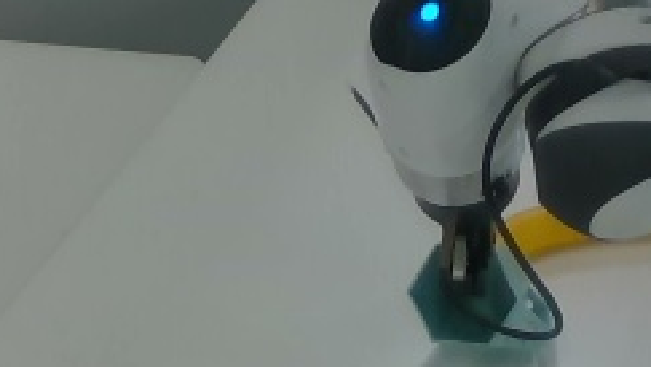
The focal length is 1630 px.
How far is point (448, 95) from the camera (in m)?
0.928
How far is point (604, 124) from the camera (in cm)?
90.5
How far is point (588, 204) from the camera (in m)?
0.921
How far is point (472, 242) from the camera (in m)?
1.137
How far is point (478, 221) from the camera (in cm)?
111.1
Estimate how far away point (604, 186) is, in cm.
90.8
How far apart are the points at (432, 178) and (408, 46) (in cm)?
13.0
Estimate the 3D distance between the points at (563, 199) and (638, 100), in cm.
6.8
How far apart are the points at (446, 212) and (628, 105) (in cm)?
21.1
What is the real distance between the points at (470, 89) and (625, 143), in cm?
9.3
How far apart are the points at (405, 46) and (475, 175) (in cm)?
13.5
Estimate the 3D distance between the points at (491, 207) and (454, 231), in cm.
3.7
